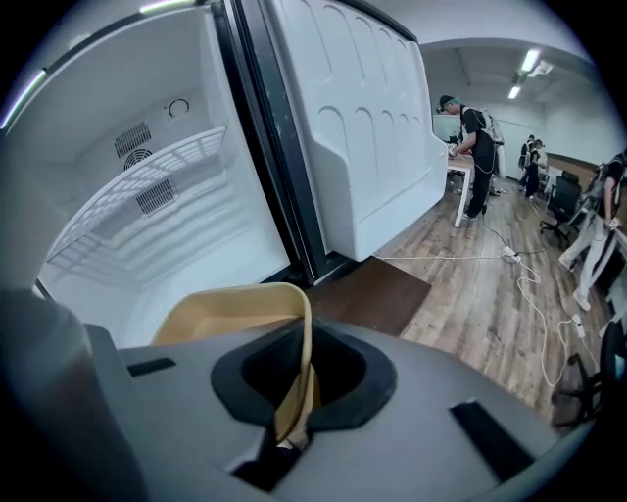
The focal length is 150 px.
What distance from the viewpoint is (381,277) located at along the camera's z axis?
9.57 inches

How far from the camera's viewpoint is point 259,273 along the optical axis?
0.775 feet

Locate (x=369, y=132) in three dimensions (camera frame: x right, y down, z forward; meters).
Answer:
(0.086, -0.168, 0.176)

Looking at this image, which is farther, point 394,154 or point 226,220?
point 226,220

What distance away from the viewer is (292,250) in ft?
0.78

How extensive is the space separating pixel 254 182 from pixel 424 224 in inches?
83.06

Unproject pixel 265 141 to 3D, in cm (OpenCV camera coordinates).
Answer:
(-4.6, -10.5, 12.4)

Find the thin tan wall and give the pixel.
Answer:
[308, 343]

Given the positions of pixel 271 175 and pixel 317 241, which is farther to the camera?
pixel 317 241

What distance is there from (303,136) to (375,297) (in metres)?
0.24

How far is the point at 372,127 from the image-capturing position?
0.17 metres

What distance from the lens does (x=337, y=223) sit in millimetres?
166

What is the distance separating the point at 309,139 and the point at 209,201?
306 millimetres

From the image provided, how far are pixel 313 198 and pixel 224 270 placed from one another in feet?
0.72

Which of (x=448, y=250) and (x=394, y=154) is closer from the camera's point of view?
(x=394, y=154)

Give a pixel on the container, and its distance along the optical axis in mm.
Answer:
(230, 309), 141 mm

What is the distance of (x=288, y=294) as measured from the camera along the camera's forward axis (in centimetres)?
12.7

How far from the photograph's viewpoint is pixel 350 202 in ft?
0.44

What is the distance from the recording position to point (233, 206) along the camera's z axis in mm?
344
